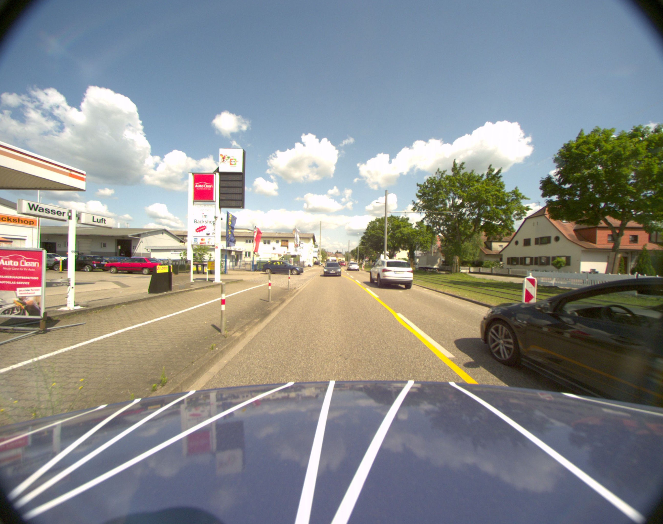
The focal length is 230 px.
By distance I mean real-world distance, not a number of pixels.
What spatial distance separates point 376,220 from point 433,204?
33078 mm

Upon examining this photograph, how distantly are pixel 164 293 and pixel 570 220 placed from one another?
21.6 m

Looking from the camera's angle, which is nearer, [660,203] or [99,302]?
[99,302]

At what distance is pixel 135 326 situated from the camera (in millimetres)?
5258

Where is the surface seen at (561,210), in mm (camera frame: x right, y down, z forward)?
(14186, -3352, 14414)

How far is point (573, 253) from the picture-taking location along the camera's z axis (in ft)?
92.9

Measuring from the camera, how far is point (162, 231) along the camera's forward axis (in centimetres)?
4724

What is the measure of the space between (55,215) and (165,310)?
3224 millimetres

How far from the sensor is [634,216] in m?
12.0

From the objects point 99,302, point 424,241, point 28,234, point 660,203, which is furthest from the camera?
point 424,241

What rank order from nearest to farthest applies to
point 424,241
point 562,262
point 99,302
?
point 99,302 < point 562,262 < point 424,241

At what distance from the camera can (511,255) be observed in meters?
38.3

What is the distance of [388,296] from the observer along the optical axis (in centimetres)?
1055

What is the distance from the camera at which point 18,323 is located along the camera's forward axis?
3975mm

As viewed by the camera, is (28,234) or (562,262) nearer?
(28,234)

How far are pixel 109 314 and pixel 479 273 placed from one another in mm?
42445

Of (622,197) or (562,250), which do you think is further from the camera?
(562,250)

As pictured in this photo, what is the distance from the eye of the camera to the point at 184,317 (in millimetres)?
6110

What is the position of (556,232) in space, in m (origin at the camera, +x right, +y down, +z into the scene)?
(29.40, -4.13, 30.54)

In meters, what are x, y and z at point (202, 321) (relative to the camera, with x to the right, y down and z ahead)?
(-3.26, 1.42, 5.81)

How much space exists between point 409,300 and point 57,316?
1042cm

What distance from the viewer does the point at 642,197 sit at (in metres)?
11.9

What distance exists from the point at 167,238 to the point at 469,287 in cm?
5510
